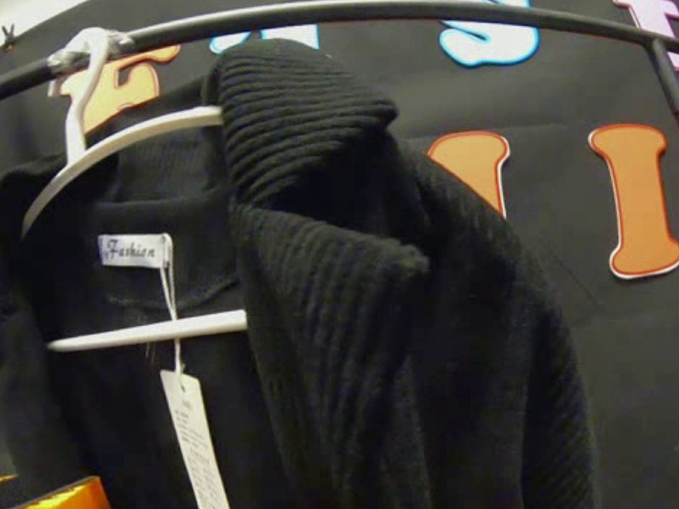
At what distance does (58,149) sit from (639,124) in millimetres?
1197

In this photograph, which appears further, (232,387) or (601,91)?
(601,91)

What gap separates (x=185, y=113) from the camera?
0.174 m

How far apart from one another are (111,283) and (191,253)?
6.3 cm

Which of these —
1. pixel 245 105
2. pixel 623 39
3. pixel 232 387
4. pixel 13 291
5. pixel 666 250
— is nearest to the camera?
pixel 245 105

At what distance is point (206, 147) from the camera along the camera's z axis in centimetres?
19.7

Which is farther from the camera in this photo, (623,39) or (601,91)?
(601,91)

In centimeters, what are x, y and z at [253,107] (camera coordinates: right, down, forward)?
(-2.5, -4.8, 12.4)

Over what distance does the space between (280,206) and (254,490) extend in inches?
5.21

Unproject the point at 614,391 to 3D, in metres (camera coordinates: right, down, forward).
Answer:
(0.511, 0.272, 0.702)

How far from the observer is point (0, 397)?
0.639 feet

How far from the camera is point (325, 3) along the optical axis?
24.2 centimetres

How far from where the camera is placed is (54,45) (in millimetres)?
878

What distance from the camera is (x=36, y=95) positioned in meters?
0.873

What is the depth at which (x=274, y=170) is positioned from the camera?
0.379 ft

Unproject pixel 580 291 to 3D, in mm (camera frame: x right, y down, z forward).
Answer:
(419, 62, 721)

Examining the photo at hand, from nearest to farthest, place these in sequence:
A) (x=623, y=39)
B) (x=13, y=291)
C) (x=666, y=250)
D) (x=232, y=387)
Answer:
(x=232, y=387), (x=13, y=291), (x=623, y=39), (x=666, y=250)

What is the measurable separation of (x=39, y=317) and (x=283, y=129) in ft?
0.687

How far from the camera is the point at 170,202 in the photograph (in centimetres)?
19.8

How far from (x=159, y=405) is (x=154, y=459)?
0.047 meters

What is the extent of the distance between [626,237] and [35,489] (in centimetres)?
90.0

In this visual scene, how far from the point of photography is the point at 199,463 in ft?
0.615

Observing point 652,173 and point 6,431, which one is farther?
point 652,173
